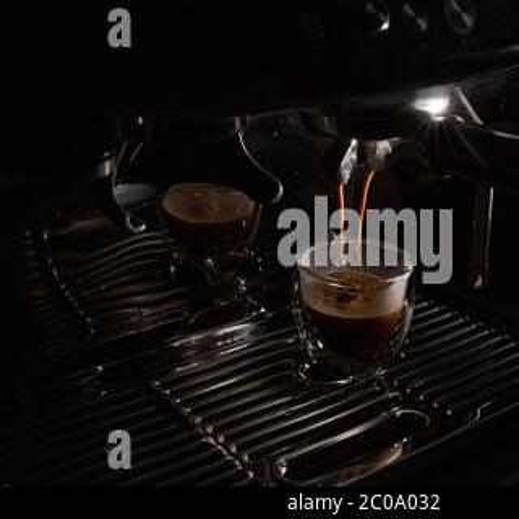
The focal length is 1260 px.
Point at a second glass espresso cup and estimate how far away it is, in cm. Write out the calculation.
Location: (352, 307)
Opposite edges: (344, 380), (360, 244)
Apparent span = sqrt((360 - 344)^2 + (380 - 244)^2) = 137 px
Real span ≈ 6.8 cm
Distance from the camera = focal length * real span / apparent span = 1260 * 6.8 / 137 = 62.5 cm
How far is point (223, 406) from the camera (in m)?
0.596
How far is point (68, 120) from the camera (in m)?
0.492
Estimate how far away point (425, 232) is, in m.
0.820
